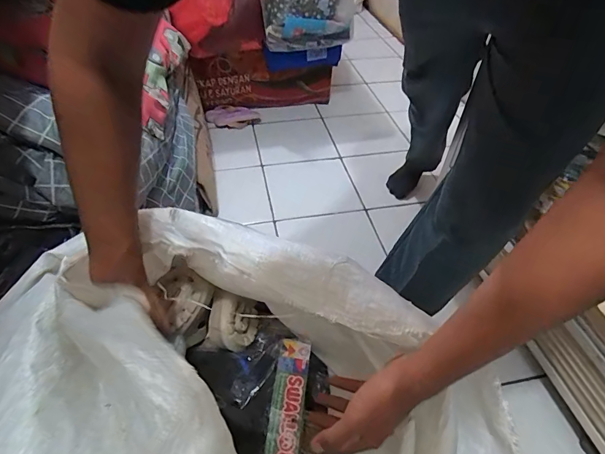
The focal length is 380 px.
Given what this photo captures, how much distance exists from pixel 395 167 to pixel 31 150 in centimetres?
113.8

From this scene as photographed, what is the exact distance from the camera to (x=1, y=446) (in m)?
0.345

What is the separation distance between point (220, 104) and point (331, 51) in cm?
51.9

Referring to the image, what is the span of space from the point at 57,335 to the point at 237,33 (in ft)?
4.359

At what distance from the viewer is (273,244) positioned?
1.541ft

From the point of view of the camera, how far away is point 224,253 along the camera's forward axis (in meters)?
0.464

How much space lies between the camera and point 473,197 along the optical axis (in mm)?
566

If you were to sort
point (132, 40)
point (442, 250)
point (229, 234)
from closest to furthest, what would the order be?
point (132, 40) < point (229, 234) < point (442, 250)

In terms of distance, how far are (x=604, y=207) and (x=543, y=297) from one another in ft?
0.266

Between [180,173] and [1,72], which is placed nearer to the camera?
[1,72]

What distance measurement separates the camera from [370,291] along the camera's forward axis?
461 mm

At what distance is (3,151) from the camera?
0.625m

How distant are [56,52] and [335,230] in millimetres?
980

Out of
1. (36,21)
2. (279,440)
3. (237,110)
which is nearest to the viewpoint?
(279,440)

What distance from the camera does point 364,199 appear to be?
4.489 ft

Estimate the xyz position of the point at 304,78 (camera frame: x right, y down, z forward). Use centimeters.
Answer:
(1.0, -67.1, 172.2)

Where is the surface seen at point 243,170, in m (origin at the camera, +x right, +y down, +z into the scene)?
(-0.223, -0.213, 1.451)

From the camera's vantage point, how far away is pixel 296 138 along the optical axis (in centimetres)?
161.5

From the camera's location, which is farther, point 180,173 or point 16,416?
point 180,173

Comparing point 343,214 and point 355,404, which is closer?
point 355,404

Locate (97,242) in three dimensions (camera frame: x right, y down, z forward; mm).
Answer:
(-231, 17, 431)

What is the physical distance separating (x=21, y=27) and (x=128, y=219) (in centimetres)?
63.7

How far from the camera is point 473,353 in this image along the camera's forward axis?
0.345 m
